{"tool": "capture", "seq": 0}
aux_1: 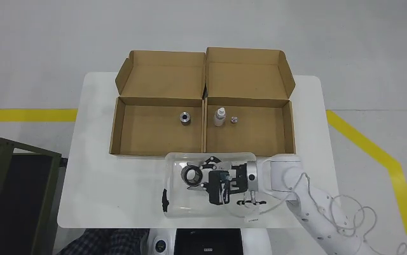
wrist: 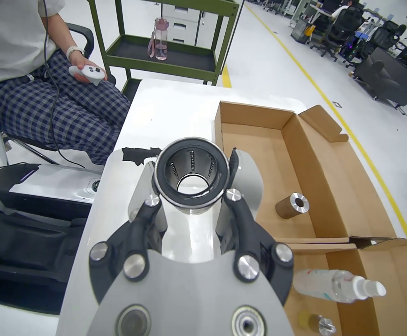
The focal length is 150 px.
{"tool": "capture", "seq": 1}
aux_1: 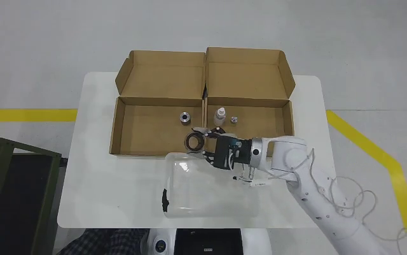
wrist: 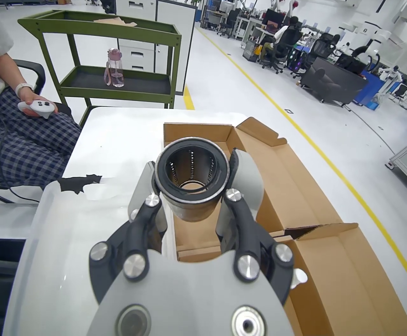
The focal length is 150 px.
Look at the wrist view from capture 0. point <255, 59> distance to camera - 7 feet
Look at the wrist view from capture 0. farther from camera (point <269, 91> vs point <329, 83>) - point <329, 83>
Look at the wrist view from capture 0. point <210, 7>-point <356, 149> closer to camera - point <210, 7>
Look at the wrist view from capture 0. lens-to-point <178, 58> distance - 3 feet
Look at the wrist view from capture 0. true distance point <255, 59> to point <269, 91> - 3 feet
